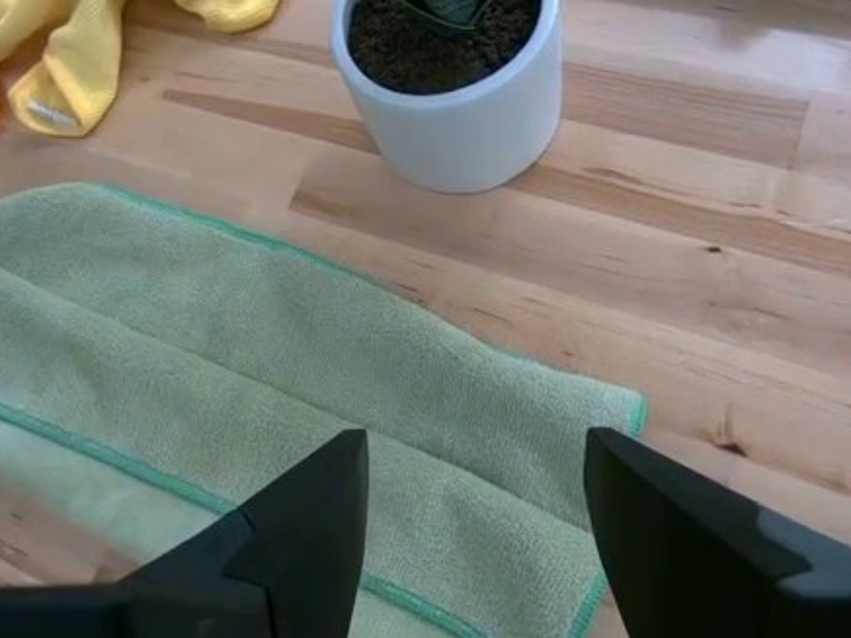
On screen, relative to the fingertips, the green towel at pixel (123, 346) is higher.
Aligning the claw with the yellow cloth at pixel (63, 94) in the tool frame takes 228 mm to the left and 66 mm up.
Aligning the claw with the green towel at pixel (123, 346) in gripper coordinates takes 174 mm to the left and 64 mm down.
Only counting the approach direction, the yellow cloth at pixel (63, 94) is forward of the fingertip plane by 309 mm.
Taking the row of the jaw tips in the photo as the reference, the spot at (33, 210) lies above it.
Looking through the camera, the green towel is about 341 mm away.
